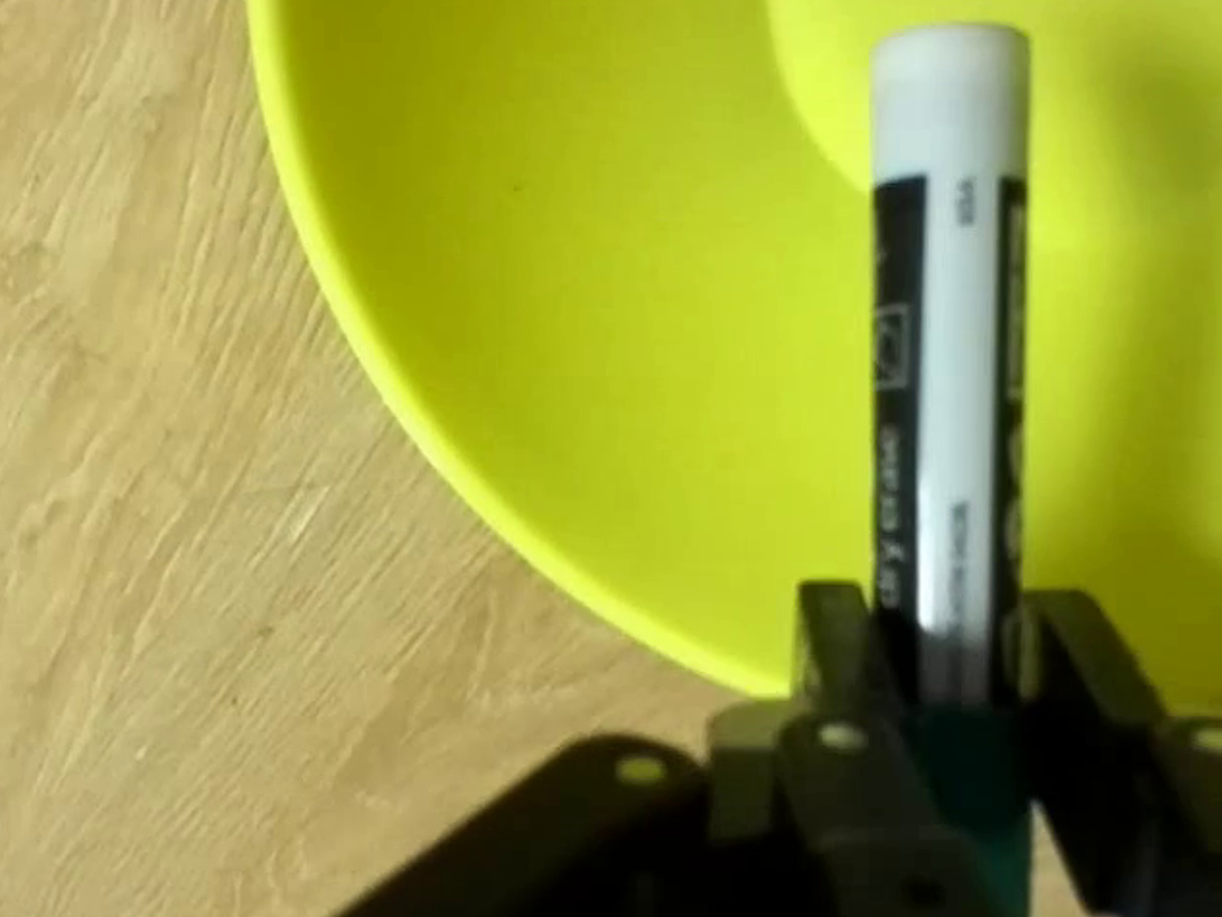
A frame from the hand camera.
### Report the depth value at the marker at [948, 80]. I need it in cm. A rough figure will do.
15 centimeters

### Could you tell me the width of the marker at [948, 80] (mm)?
16 millimeters

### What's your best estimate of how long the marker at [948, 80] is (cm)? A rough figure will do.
7 centimeters

